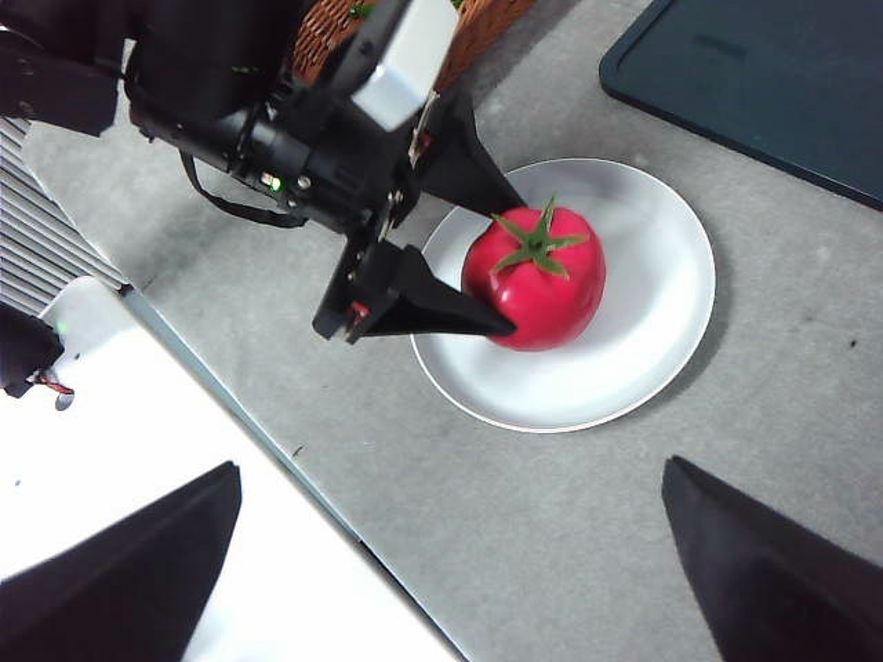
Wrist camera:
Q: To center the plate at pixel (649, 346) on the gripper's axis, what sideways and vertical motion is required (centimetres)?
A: 11.2 right and 6.7 down
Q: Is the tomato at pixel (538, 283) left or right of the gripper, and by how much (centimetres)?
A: 4.4 right
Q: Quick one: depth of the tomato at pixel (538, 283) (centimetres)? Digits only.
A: 32.0
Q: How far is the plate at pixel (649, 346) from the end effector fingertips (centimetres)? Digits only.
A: 26.0
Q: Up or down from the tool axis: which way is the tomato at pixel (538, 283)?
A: down
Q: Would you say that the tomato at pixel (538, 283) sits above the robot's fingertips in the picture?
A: yes
